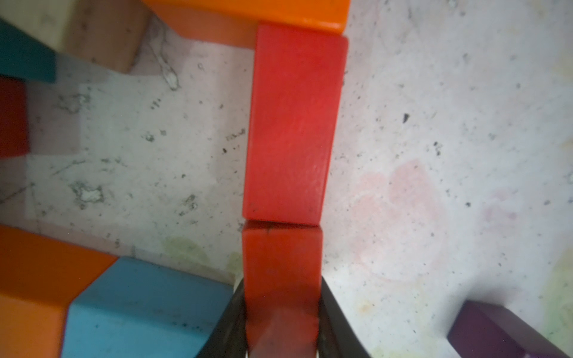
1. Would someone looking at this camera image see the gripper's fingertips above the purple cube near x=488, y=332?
Yes
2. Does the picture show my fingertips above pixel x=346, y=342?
Yes
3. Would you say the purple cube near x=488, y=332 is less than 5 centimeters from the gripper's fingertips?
No
